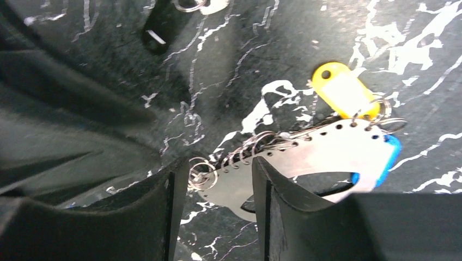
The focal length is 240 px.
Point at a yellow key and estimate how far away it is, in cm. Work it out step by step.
Pixel: (346, 92)
Opposite edges: (318, 66), (372, 119)
Apparent span = sqrt((372 - 318)^2 + (119 - 66)^2) = 76 px
Actual span ≈ 5.0 cm
Depth = focal length * actual span / apparent span = 240 * 5.0 / 76 = 15.8 cm
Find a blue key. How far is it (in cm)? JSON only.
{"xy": [393, 157], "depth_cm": 16.3}
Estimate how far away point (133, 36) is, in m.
0.161
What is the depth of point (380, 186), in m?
0.179
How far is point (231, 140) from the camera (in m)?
0.187
